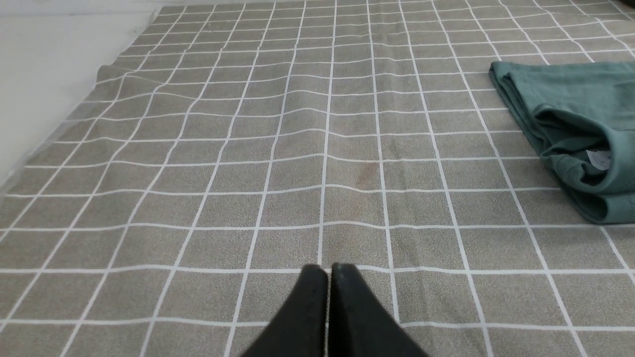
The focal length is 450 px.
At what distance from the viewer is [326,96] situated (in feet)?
1.536

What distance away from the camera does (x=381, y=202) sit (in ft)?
1.101

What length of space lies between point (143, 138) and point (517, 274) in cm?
34.2

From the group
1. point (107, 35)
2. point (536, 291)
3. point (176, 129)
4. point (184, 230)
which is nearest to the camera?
point (536, 291)

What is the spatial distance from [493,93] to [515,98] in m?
0.027

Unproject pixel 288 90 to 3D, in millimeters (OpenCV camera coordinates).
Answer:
(-34, -100, 480)

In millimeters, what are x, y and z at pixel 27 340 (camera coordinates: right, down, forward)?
(-173, 93, 265)

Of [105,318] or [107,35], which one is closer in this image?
[105,318]

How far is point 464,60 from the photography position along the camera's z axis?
51.2 cm

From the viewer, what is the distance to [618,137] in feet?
0.940

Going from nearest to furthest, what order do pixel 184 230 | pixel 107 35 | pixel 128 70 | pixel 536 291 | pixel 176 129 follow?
pixel 536 291
pixel 184 230
pixel 176 129
pixel 128 70
pixel 107 35

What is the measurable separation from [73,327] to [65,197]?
0.450ft

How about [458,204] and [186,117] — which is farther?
[186,117]

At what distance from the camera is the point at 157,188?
1.203 feet

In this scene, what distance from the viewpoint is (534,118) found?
376 mm

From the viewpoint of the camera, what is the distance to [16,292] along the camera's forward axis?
0.293 metres

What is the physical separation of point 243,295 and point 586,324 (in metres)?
0.197

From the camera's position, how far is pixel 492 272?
0.280 metres

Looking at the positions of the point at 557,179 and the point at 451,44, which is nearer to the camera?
the point at 557,179

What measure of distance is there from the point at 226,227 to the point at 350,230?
9.0 centimetres

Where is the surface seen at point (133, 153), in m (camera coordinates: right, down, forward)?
(-0.169, -0.028, 0.409)

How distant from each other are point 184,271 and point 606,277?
26.4 cm

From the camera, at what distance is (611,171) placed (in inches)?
10.90
